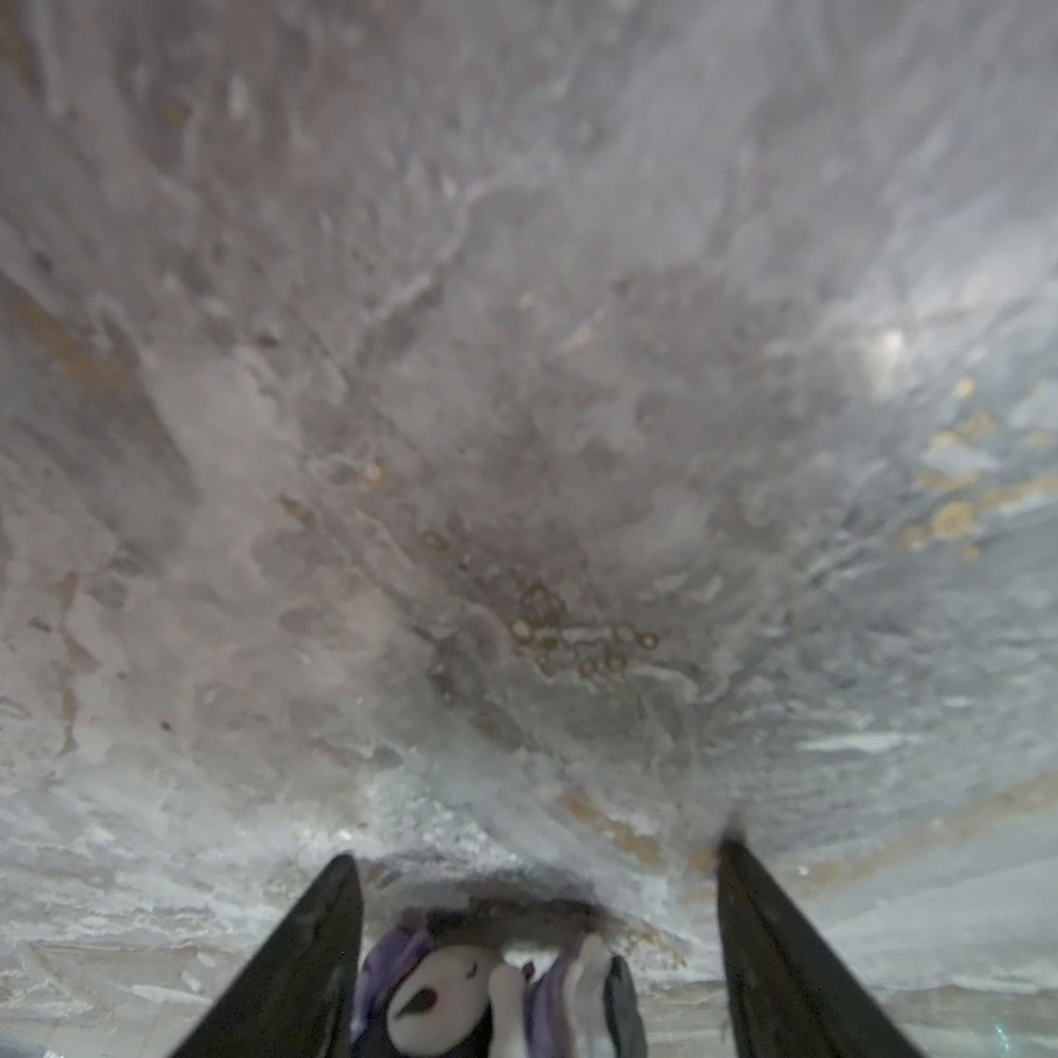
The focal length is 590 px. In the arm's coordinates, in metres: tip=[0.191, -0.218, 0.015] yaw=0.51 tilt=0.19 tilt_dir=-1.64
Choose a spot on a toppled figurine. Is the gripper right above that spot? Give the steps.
Toppled figurine: pixel (469, 999)
Going straight down, the gripper lands at: (544, 849)
Gap right in the picture ≈ -0.012 m
Gap up in the picture ≈ -0.024 m
Picture right, in the arm's axes = (cos(yaw), sin(yaw)) = (cos(0.51), sin(0.51)) = (0.873, 0.488)
Picture up, in the arm's axes = (-sin(yaw), cos(yaw)) = (-0.488, 0.873)
Move = gap right · picture right + gap up · picture up = -0.012 · (0.873, 0.488) + (-0.024) · (-0.488, 0.873) = (0.001, -0.027) m
Target = tip + move = (0.191, -0.218) + (0.001, -0.027) = (0.192, -0.245) m
Length of the move = √(0.001² + (-0.027)²) = 0.027 m
Lined up (within 0.02 m)? 0.027 ≥ 0.02, so no
